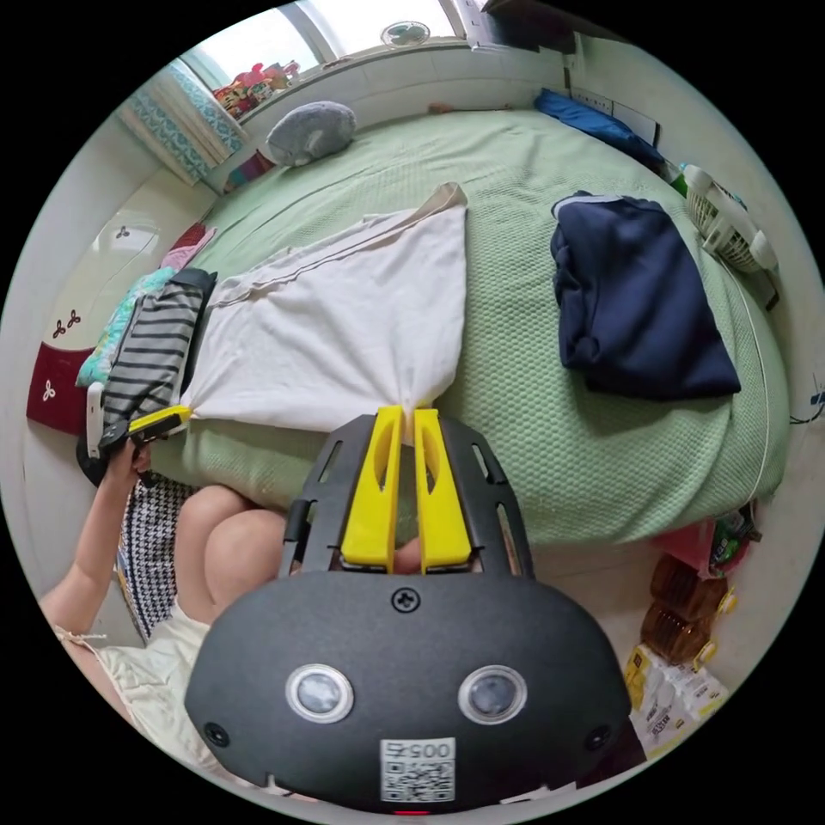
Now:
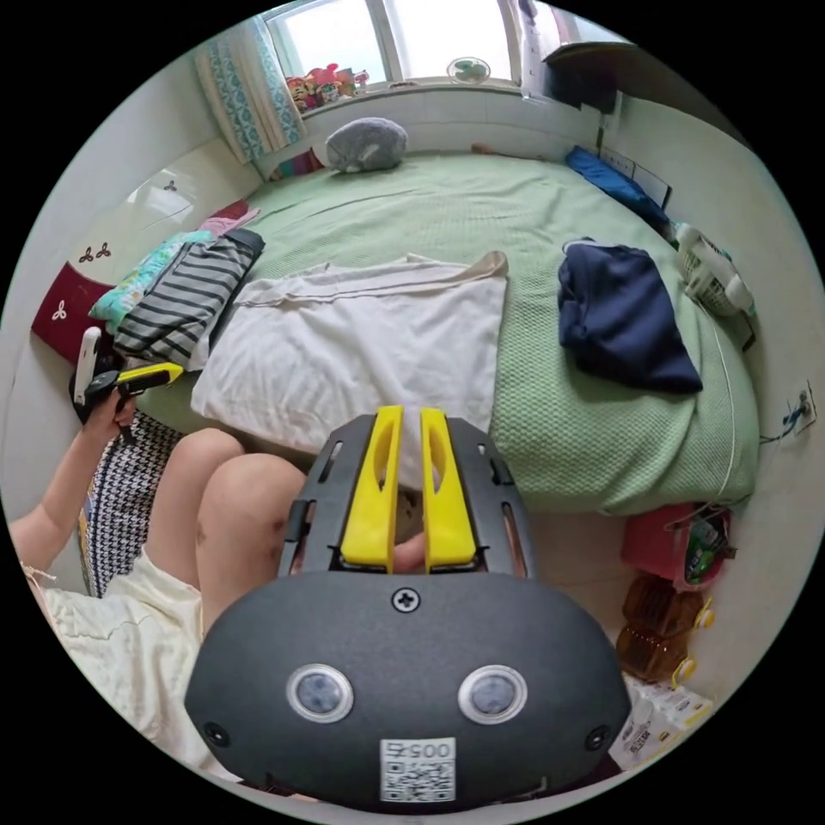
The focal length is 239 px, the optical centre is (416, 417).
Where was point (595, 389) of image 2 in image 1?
[613, 414]
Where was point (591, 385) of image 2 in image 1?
[608, 409]
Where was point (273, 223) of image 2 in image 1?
[225, 244]
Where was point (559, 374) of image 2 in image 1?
[564, 401]
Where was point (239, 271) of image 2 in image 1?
[191, 316]
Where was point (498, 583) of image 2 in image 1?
on the gripper
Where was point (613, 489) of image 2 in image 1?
[629, 529]
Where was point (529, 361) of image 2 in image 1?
[522, 388]
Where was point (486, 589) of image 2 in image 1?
on the gripper
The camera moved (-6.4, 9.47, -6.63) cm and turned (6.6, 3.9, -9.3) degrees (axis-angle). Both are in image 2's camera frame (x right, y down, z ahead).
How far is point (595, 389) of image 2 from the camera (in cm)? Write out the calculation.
Same point in image 1: (613, 414)
Lens distortion: too large to triangulate
Depth by eye ≈ 28.4 cm
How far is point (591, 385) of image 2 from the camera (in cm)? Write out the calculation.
Same point in image 1: (608, 409)
Lens distortion: too large to triangulate
Depth by eye ≈ 28.8 cm
